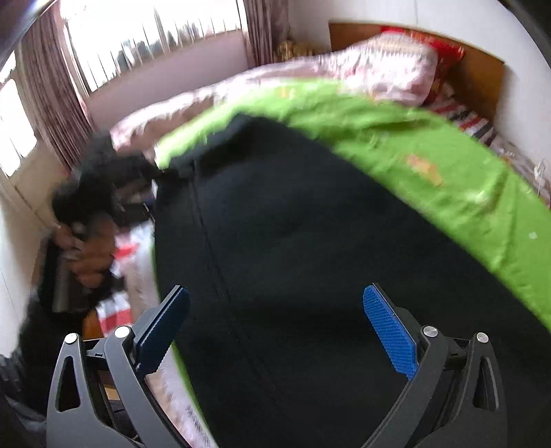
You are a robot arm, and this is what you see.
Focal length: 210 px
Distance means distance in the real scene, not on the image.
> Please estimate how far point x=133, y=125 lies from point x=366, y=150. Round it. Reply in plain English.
I'd say 78 centimetres.
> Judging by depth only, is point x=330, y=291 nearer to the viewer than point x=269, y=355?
no
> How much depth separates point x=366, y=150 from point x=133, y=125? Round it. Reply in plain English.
36 centimetres behind.
